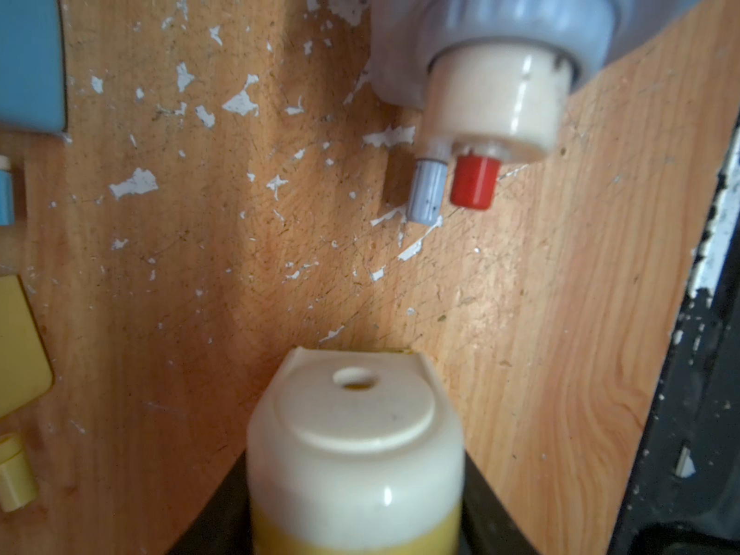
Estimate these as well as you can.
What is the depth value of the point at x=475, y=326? approx. 134 mm
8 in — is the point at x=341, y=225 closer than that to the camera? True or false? true
